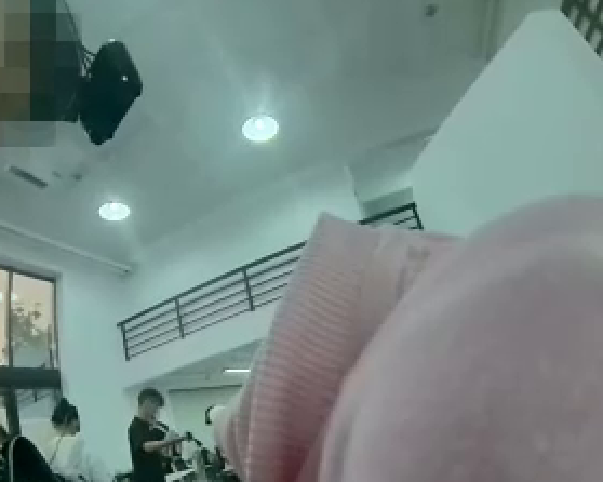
* **depth at the surface at (271,37):** 5.13 m.
* **distance from camera to the pink garment seen at (526,465):** 0.05 m.
* **farther from camera (the surface at (193,320) vs the surface at (554,104)):** The surface at (193,320).
* **range to the surface at (379,20):** 5.09 m.
* **range the surface at (193,320) to the pink garment seen at (526,465):** 6.97 m.
* **distance from camera to the surface at (409,145):** 6.83 m.
* **real distance the surface at (271,37) to the surface at (232,152):** 2.27 m.
* **the surface at (217,273) z distance from camera:** 6.78 m.
